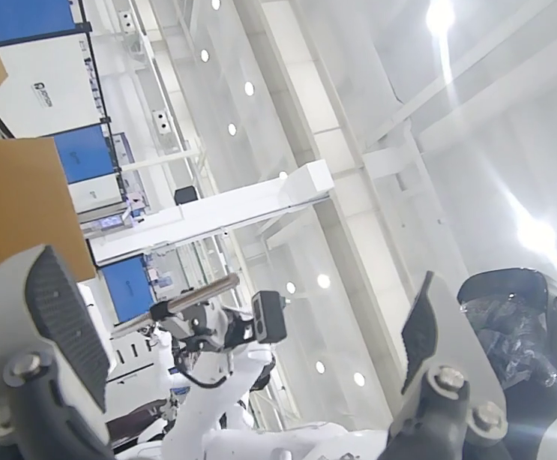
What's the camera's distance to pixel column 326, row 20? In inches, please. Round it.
209 in
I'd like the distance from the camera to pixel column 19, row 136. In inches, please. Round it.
136 in
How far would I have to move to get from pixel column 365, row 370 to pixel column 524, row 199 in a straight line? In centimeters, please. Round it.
343 cm
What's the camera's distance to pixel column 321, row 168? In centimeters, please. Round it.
539 cm
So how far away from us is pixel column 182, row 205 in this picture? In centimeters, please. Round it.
614 cm
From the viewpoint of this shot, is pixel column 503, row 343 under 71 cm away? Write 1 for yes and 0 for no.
1
